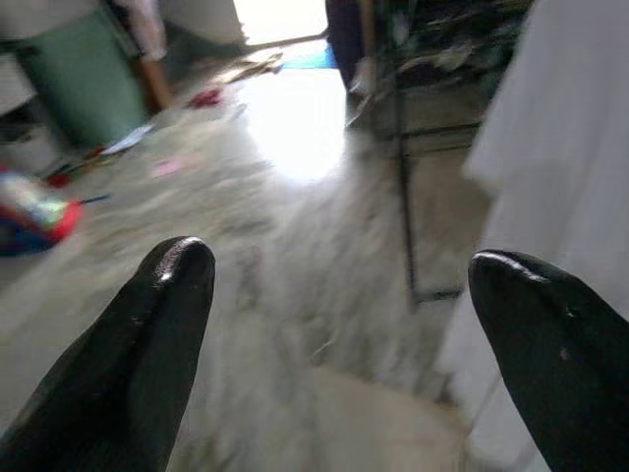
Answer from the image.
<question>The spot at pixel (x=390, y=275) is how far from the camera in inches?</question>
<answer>38.9</answer>
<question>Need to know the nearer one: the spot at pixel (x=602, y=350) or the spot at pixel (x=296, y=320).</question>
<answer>spot at pixel (x=602, y=350)</answer>
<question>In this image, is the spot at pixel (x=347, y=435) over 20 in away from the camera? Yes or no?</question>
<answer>yes</answer>
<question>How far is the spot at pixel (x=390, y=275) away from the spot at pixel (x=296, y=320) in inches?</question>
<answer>10.2</answer>
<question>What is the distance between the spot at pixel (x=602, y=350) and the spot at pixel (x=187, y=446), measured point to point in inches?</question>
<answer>34.4</answer>
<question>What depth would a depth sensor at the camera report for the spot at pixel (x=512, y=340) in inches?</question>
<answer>3.3</answer>
